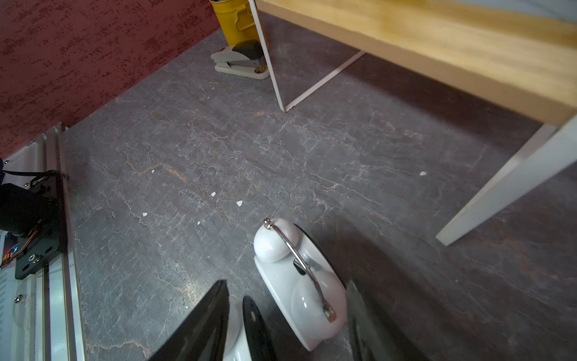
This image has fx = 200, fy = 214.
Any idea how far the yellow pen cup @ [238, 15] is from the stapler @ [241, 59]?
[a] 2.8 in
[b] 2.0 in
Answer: a
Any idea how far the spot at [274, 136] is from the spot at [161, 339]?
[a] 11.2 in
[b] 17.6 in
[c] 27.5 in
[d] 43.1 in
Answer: a
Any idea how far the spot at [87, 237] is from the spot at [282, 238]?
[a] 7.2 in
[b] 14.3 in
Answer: b
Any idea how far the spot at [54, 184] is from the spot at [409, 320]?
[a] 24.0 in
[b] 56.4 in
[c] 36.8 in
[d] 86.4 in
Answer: a
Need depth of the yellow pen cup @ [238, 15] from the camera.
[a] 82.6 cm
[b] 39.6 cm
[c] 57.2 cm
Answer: b
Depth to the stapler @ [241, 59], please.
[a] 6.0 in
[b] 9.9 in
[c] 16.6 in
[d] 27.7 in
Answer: c
